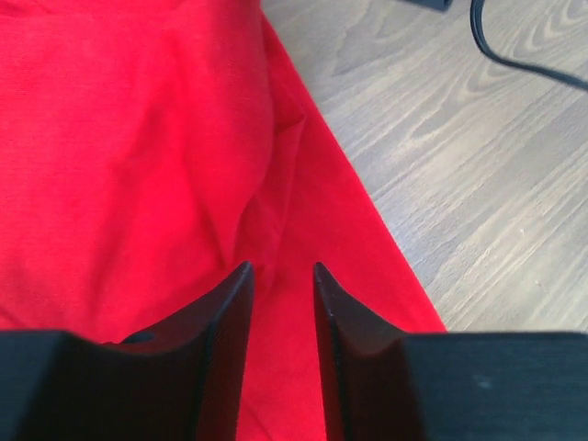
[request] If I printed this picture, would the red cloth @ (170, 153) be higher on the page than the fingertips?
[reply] Yes.
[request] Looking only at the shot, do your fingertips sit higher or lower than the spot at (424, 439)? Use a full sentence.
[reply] The fingertips are higher in the shot.
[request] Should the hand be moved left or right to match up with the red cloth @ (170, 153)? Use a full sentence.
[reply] Relative to my fingers, the red cloth is on my left.
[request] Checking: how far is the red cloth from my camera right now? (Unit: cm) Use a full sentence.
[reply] The red cloth sits 17.6 centimetres from the camera.
